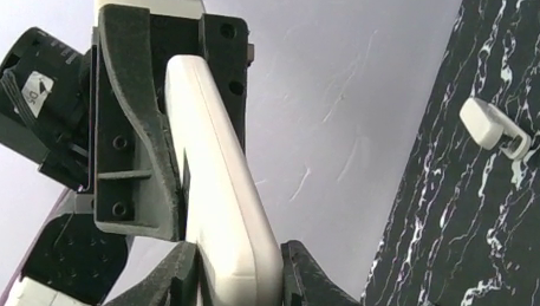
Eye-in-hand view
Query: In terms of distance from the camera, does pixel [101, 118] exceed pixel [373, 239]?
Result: no
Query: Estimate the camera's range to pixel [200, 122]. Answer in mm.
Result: Approximately 162 millimetres.
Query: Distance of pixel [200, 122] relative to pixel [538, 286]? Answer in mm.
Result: It comes to 418 millimetres.
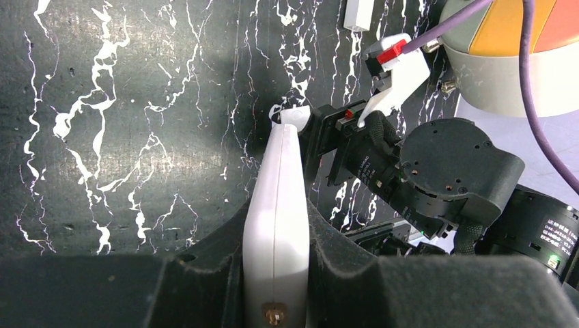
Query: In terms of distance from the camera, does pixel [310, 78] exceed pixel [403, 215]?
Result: yes
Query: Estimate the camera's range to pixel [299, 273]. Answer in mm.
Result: Approximately 75 millimetres.
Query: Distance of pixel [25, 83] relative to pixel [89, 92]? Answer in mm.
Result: It comes to 41 millimetres.
